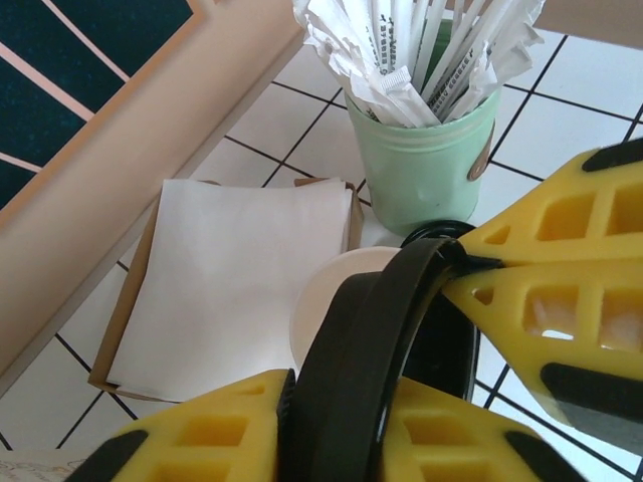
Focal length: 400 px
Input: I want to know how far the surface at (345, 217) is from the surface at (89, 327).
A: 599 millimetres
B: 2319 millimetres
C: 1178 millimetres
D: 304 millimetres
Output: D: 304 millimetres
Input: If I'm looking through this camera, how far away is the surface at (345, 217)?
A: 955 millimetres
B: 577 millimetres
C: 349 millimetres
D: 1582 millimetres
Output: C: 349 millimetres
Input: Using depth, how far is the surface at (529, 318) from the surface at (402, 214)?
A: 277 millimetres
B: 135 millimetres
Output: A: 277 millimetres
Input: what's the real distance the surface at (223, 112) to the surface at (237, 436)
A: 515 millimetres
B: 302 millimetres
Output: A: 515 millimetres
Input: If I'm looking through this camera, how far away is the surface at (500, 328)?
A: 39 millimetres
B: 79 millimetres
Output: B: 79 millimetres
